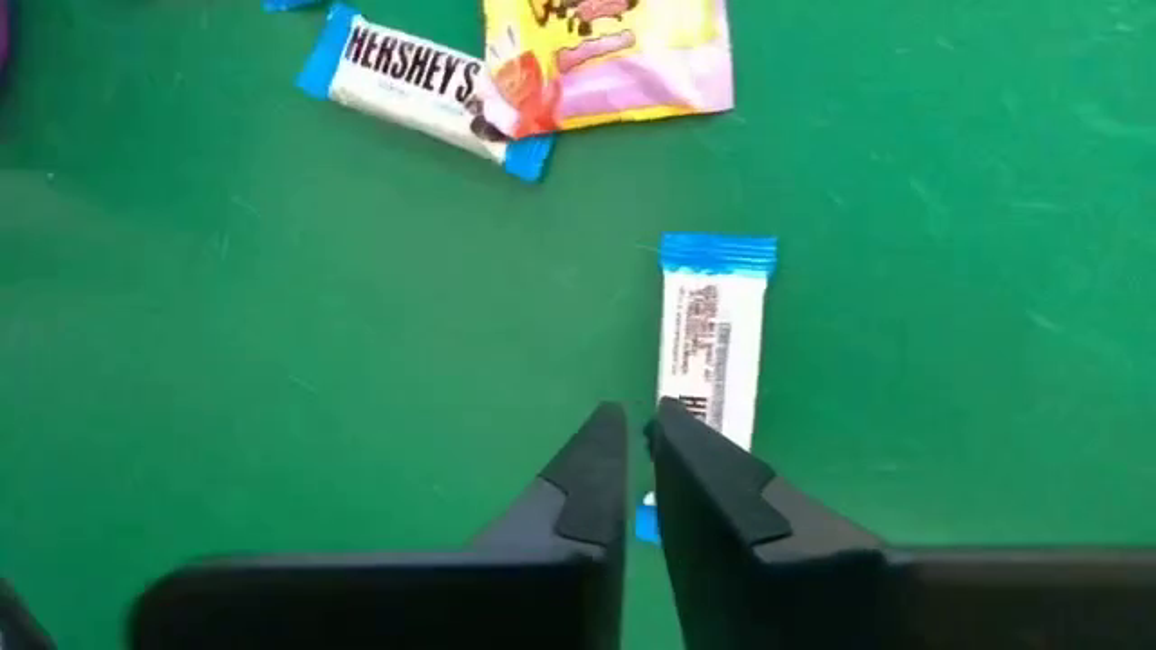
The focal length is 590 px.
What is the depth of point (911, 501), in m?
0.163
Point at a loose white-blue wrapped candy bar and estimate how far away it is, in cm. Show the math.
Position in the image: (712, 340)
Endpoints: (662, 338), (761, 344)
Apparent span = √((761 − 662)² + (344 − 338)²) = 99 px
Real span ≈ 2.8 cm
Depth = focal length × real span / apparent span = 590 × 2.8 / 99 = 16.7 cm
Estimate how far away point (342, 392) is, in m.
0.215
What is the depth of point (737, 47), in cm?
17.3
